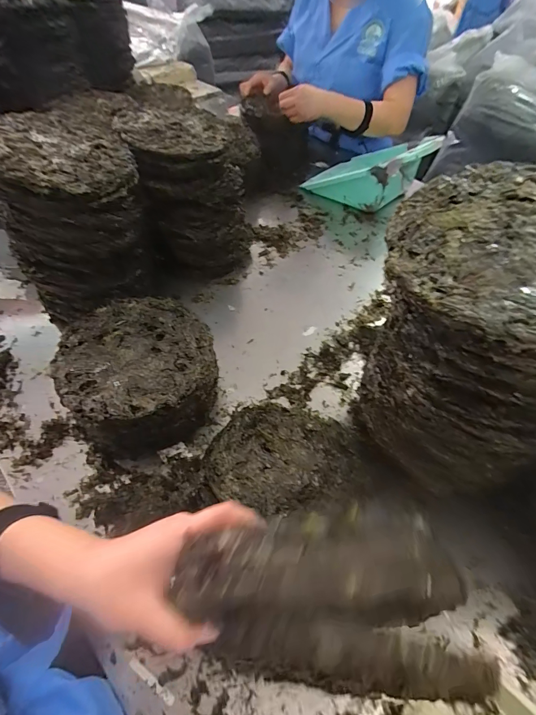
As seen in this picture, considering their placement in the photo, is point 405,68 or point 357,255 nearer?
point 357,255

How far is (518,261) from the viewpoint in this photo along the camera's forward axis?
0.26 m

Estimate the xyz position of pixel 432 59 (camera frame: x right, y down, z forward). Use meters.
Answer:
(0.662, -1.202, 1.451)

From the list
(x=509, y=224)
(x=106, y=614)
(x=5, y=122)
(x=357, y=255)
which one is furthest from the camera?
(x=357, y=255)

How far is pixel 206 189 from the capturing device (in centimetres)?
65.3

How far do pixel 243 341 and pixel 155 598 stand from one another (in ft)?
1.52

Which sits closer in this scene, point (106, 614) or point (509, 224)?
point (106, 614)

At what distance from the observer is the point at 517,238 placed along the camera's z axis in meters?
0.27

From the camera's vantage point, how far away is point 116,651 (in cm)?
38.0

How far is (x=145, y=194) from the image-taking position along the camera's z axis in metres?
0.61

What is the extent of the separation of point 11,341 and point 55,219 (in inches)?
10.34

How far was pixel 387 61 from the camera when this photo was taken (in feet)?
3.11

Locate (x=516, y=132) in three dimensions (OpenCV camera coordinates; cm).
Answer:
(86.3, -78.1, 125.1)

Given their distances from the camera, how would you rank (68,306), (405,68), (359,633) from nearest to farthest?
(359,633) → (68,306) → (405,68)

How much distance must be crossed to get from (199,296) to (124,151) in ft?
0.88

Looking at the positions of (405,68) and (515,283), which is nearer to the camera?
(515,283)

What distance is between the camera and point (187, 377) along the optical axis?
1.513ft

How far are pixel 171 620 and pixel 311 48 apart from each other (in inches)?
52.40

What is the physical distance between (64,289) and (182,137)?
0.32 m

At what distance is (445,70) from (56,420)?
1.89 meters

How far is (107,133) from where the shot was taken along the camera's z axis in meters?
0.59

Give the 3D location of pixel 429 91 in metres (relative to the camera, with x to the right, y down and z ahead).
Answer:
(0.628, -1.029, 1.396)

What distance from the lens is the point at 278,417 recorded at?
0.50 metres
